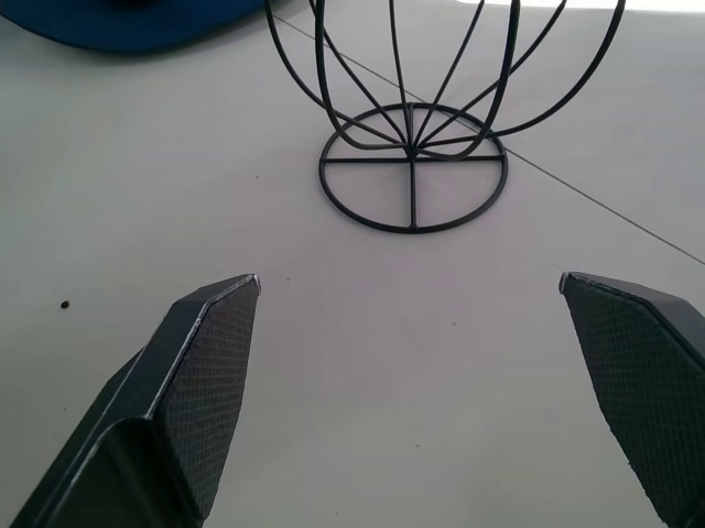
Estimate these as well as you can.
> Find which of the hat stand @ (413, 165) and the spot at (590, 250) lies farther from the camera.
the hat stand @ (413, 165)
